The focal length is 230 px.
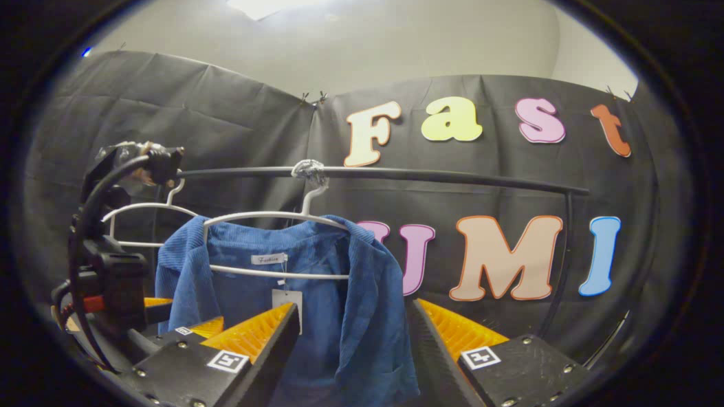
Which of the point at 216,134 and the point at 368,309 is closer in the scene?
the point at 368,309

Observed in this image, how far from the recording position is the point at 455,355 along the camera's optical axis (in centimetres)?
6.7

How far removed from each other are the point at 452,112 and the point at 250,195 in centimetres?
89.0

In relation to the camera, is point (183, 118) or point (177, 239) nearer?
point (177, 239)

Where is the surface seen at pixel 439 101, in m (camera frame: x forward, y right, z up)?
(0.802, 0.334, 0.497)

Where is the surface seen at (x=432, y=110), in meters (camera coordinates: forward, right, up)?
(0.807, 0.297, 0.443)

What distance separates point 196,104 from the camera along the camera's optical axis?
22.62 inches

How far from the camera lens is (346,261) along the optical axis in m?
0.330

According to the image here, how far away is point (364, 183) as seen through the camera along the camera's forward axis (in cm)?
87.0

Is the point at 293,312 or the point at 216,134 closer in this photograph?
the point at 293,312

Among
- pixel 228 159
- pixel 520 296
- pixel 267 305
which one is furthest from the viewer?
pixel 228 159

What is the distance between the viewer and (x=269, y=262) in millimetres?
272

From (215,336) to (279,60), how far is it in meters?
1.318

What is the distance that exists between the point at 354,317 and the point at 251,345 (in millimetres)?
234

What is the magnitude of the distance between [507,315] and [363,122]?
1056 mm

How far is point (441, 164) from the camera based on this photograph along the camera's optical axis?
732mm

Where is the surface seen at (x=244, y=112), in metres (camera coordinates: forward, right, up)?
(0.773, -0.500, 0.456)

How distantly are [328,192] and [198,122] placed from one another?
0.654m

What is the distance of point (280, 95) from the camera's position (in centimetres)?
96.8

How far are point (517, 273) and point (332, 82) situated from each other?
1.414 meters

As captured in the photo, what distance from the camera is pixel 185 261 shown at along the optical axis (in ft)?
0.538

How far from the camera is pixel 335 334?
28.4 cm

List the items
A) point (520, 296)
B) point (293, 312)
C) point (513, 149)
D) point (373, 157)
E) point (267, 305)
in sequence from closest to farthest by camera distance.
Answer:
point (293, 312) → point (267, 305) → point (520, 296) → point (513, 149) → point (373, 157)
